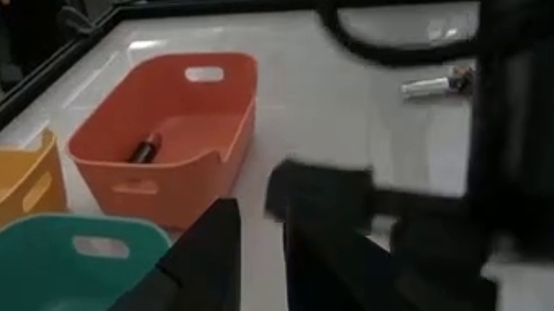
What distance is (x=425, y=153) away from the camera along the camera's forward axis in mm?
390

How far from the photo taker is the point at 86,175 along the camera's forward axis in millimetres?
314

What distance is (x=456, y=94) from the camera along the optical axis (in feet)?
1.479

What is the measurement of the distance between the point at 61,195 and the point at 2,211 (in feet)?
0.188

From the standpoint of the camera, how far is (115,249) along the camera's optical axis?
0.916ft

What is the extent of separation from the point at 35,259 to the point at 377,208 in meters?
0.195

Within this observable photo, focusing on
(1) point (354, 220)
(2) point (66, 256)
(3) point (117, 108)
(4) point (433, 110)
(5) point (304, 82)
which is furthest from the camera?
(5) point (304, 82)

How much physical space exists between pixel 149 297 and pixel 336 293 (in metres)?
0.026

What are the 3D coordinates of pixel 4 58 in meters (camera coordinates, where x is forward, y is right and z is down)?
(2.576, -1.413, -0.504)

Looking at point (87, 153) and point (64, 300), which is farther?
point (87, 153)

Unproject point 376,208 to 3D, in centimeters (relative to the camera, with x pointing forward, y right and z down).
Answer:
(17.9, 3.2, 1.7)

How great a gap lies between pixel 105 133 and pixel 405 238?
10.34 inches

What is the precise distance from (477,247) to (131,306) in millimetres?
133

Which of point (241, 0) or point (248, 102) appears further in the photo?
point (241, 0)

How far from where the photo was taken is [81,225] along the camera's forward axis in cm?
27.0

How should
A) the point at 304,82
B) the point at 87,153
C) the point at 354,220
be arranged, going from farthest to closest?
the point at 304,82 > the point at 87,153 > the point at 354,220

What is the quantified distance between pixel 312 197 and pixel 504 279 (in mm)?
165

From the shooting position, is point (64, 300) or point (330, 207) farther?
point (64, 300)

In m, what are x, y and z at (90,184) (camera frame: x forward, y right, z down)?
(0.317, -0.114, 0.018)

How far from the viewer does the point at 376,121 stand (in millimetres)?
430

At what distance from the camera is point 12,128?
478mm

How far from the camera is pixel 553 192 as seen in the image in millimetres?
138

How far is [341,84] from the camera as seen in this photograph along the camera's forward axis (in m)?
0.484
